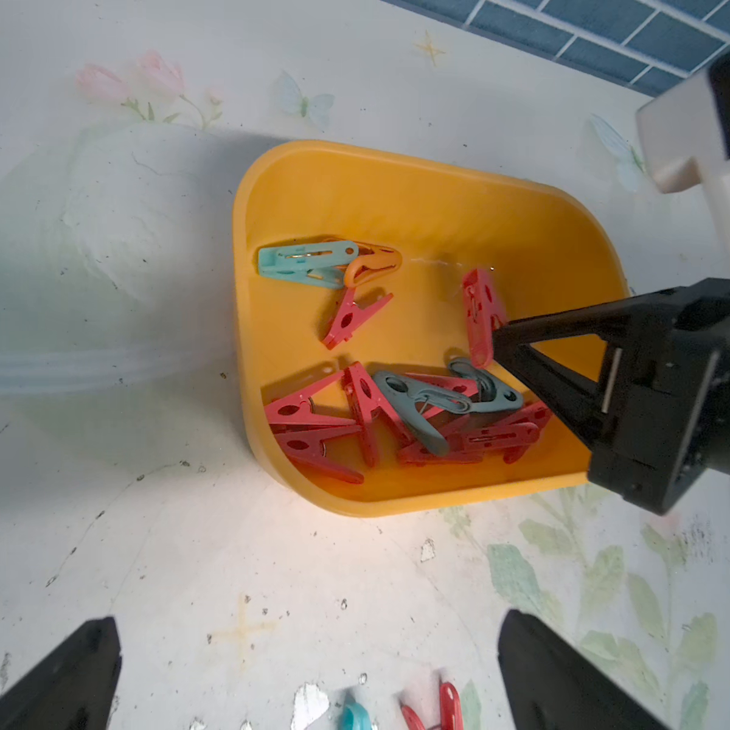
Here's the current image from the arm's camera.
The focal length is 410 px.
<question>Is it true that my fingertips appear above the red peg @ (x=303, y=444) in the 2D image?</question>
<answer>no</answer>
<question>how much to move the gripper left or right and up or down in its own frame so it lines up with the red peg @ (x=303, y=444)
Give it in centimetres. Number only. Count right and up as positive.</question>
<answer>[-0.3, -3.6]</answer>
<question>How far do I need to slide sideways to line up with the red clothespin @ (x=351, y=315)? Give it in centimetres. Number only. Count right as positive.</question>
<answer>+2.6</answer>
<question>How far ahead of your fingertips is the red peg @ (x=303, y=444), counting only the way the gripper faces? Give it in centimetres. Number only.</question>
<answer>12.1</answer>
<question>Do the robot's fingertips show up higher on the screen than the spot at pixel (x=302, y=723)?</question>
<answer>yes</answer>
